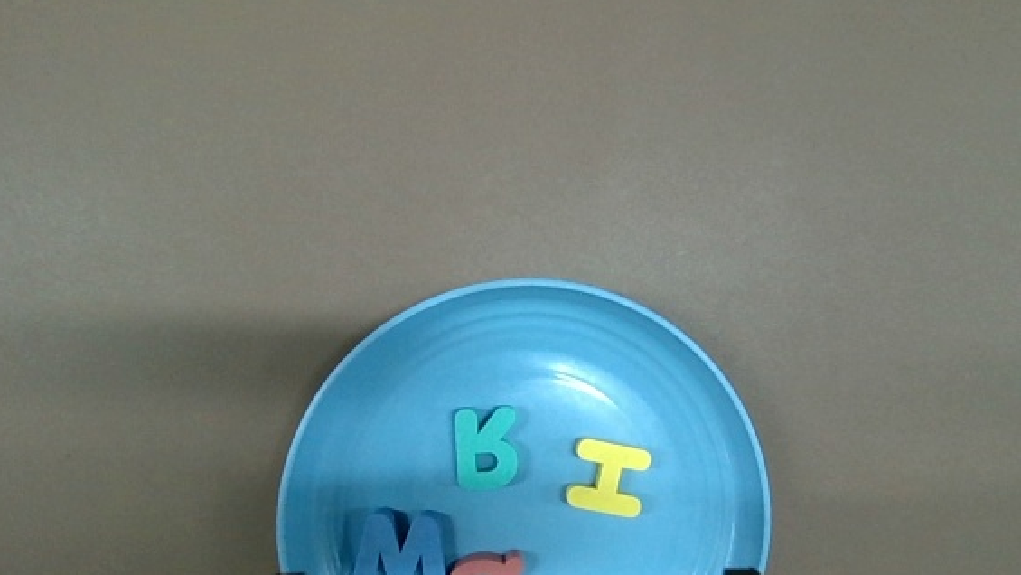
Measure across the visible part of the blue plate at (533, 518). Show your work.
Real size ≈ 19.5 cm
Edges: (279, 518), (768, 518)
Size in pixels = 768 - 279 = 489 px
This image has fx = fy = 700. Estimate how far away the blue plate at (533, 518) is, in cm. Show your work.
Distance from the camera = focal length * real size / size in pixels = 700 * 19.5 / 489 = 27.9 cm
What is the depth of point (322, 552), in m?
0.284
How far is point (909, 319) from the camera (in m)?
0.314
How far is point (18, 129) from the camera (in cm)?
28.6
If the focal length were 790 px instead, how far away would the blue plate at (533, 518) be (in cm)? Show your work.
Distance from the camera = focal length * real size / size in pixels = 790 * 19.5 / 489 = 31.5 cm
